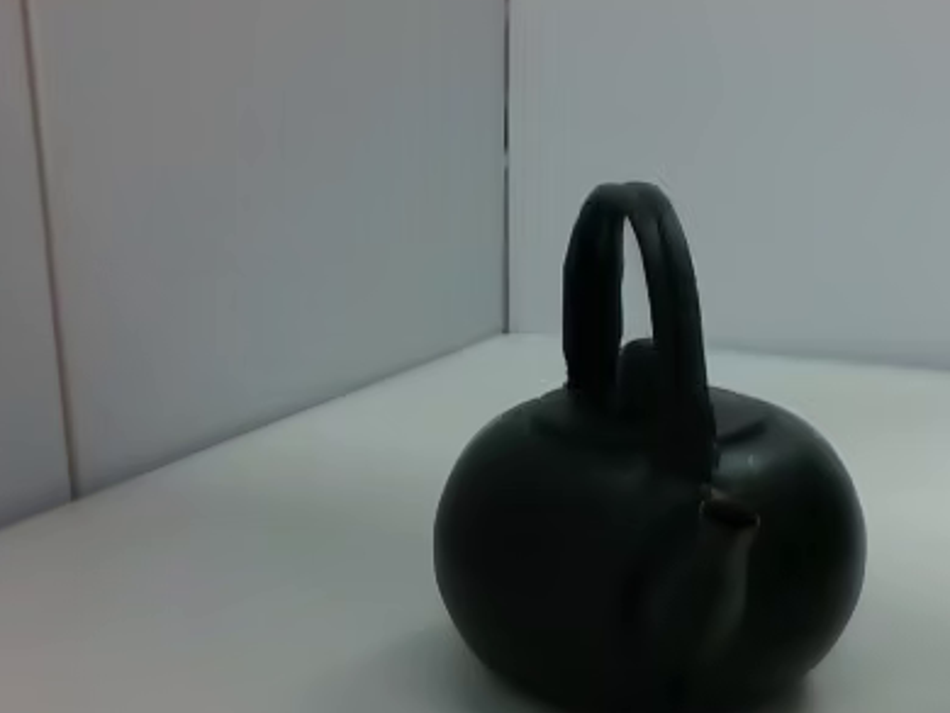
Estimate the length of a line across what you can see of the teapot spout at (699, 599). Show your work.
Physical size ~ 2.7 cm
Endpoints: (652, 576), (741, 621)
Size in pixels = sqrt((741 - 652)**2 + (621 - 576)**2) = 100 px
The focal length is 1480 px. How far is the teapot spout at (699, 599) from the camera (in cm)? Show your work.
Depth = focal length * physical size / size in pixels = 1480 * 2.7 / 100 = 40.0 cm
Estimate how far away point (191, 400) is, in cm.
72.0
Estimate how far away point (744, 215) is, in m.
0.904
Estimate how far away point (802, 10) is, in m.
0.850
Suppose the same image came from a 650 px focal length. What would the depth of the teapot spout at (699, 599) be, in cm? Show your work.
Depth = focal length * physical size / size in pixels = 650 * 2.7 / 100 = 17.6 cm
